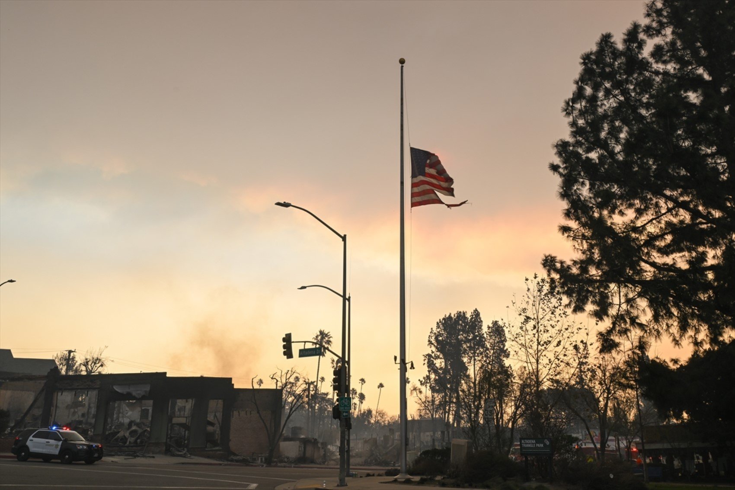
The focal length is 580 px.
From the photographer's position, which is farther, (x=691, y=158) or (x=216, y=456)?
(x=216, y=456)

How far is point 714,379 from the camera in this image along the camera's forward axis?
2370cm

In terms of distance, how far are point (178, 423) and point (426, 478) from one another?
41.2 metres

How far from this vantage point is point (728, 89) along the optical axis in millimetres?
20828

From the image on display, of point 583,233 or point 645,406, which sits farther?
point 645,406

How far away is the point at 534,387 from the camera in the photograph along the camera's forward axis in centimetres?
3750

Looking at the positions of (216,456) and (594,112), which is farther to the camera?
(216,456)

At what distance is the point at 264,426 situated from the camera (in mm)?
61375

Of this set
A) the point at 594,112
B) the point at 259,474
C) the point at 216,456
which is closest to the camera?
the point at 594,112

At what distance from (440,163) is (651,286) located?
10185mm

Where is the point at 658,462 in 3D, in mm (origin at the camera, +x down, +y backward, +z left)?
(19340, -51750, -25806)

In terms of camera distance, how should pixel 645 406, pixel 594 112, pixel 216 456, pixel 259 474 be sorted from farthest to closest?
pixel 645 406 → pixel 216 456 → pixel 259 474 → pixel 594 112

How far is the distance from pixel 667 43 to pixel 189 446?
179 ft

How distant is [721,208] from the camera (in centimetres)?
1931

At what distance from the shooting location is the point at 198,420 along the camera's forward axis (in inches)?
2370

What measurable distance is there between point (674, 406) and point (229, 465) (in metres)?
35.5

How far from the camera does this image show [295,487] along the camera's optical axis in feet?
78.1

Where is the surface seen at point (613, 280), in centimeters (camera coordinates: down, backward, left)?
(130, -2136, -900)

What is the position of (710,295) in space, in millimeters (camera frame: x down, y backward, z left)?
(1728, -20094, -11808)

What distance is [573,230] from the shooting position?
2320 centimetres

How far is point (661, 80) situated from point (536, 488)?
16.3 m

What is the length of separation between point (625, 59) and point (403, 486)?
19539 mm

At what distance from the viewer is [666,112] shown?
65.6ft
